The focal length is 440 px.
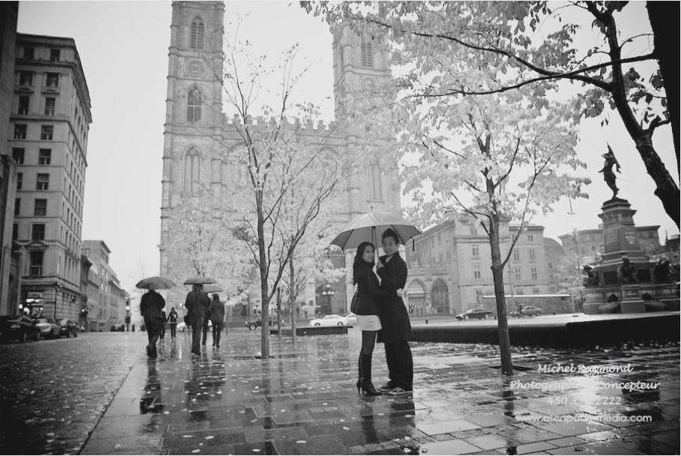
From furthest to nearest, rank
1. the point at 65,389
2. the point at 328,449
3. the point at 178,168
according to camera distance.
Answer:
the point at 178,168
the point at 65,389
the point at 328,449

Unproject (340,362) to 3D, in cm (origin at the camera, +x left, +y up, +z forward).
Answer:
(1, -293, 960)

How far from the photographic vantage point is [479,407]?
471cm

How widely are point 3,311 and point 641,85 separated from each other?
127 feet

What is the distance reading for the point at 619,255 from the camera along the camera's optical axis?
16.7 metres

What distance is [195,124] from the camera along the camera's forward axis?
62.7 metres

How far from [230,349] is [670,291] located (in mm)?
15746

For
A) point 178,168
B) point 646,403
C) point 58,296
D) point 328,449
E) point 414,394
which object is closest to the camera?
point 328,449

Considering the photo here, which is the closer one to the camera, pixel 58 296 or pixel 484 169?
pixel 484 169

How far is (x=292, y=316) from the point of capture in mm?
18047

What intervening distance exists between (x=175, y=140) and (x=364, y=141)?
5772 cm

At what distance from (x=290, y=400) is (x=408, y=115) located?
182 inches

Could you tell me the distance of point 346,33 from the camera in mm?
70250

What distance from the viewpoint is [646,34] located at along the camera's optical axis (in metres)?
3.43

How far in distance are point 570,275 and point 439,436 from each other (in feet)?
237

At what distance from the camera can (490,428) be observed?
3.88 metres

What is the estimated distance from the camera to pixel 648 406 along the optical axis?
4508 mm

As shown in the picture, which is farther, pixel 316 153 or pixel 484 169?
pixel 316 153

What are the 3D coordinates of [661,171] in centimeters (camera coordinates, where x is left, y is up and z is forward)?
(-220, 39, 302)

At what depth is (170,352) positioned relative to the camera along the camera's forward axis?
13.8m

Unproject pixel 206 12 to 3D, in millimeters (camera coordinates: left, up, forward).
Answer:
(20849, 33638, 68812)

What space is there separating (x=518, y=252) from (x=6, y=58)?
66449 mm
